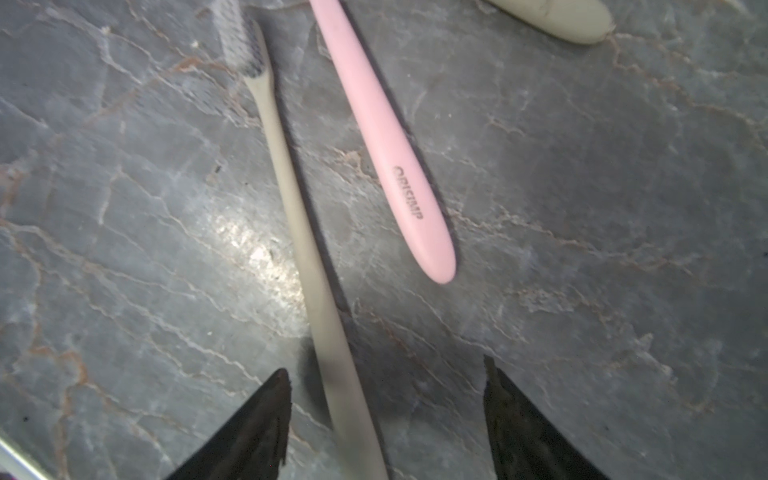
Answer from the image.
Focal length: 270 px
> After going 50 millimeters forward, am I still short of the pink toothbrush at [383, 137]? Yes or no?
no
> By how much, and which way, is the beige toothbrush at [291, 216] off to the side of the gripper?
36 millimeters left
> sideways and vertical correction to aim the gripper at the pink toothbrush at [383, 137]?
2 millimeters left, then 74 millimeters up
> Measured only along the gripper's pointing direction, how far away from the fingertips is the beige toothbrush at [291, 216]?
28 millimeters
